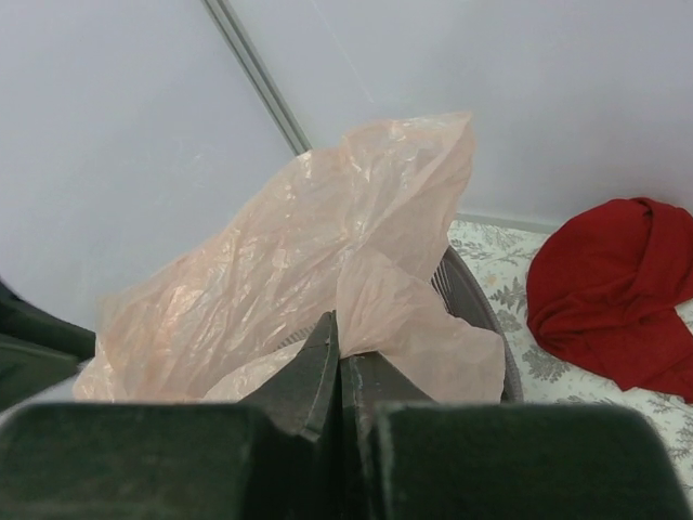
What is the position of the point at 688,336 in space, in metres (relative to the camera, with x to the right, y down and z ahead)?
(0.382, 0.085, 0.519)

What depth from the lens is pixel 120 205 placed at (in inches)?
29.55

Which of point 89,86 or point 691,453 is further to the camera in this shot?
point 89,86

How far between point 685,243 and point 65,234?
84.1 cm

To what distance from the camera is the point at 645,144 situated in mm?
558

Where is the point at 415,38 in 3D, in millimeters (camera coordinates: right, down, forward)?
(92, -297, 630)

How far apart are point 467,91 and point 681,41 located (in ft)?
0.816

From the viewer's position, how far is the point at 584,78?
1.775ft

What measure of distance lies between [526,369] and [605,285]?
0.465ft

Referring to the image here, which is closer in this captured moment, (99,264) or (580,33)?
(580,33)

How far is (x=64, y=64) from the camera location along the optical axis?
66.0cm

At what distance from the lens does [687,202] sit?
0.582m

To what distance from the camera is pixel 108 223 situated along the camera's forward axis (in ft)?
2.431

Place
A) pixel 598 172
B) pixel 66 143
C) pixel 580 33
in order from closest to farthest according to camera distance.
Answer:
pixel 580 33, pixel 598 172, pixel 66 143

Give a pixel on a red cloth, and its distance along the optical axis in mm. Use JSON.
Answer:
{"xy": [626, 286], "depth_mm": 564}

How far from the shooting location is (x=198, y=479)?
3.0 centimetres

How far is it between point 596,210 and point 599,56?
0.622 feet

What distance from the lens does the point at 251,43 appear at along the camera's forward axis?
2.730 ft
